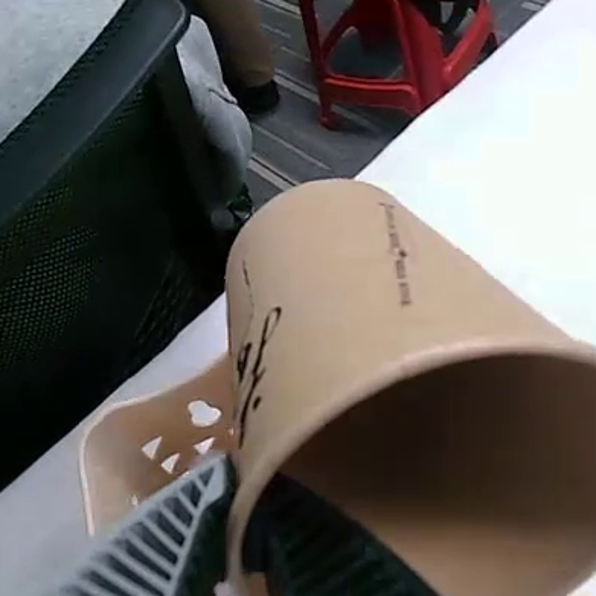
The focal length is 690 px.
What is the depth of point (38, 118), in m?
0.336
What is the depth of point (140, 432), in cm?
25.8
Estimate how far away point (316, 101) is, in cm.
144.7
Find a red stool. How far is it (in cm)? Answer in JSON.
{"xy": [424, 86], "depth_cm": 127.1}
